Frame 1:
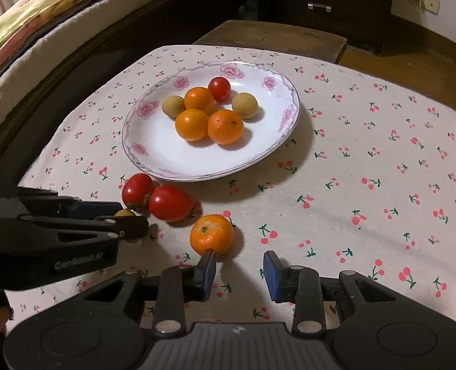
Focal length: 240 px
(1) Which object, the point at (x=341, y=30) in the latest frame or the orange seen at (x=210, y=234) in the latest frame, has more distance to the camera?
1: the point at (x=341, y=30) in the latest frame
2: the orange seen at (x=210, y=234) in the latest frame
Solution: 1: the point at (x=341, y=30) in the latest frame
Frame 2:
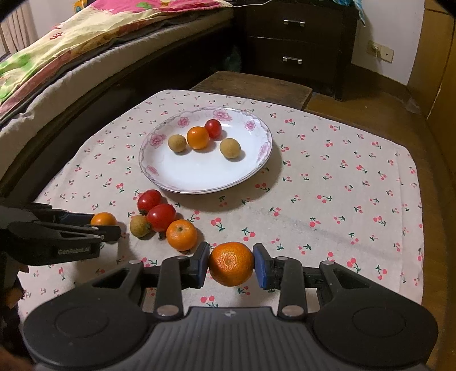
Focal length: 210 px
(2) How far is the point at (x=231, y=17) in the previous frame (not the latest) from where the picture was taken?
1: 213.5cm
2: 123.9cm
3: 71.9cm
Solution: 3: 71.9cm
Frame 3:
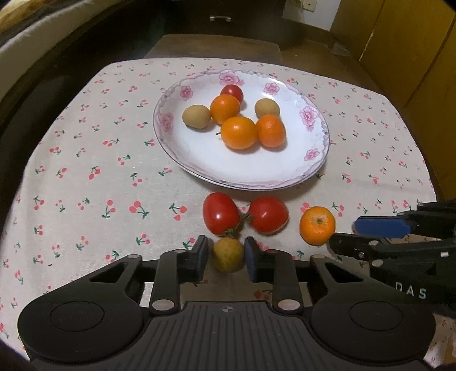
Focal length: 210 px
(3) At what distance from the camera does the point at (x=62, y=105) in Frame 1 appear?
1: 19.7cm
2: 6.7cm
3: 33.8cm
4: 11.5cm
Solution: 3: 33.8cm
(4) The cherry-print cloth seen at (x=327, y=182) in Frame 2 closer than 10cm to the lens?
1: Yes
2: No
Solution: 2: No
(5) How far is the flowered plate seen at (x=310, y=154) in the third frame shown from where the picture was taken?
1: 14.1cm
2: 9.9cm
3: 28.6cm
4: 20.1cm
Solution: 4: 20.1cm
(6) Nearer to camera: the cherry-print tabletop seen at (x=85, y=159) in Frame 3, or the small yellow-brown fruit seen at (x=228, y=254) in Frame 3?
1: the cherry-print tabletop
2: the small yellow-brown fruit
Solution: 2: the small yellow-brown fruit
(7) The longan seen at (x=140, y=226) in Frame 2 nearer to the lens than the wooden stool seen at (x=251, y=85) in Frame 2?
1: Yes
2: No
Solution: 1: Yes
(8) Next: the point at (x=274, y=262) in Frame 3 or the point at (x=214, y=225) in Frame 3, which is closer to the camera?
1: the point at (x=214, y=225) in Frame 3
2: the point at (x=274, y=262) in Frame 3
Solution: 2: the point at (x=274, y=262) in Frame 3
